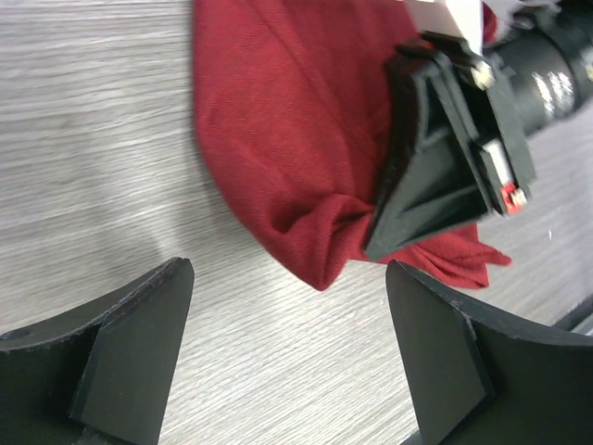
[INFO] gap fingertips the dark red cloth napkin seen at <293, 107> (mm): 121
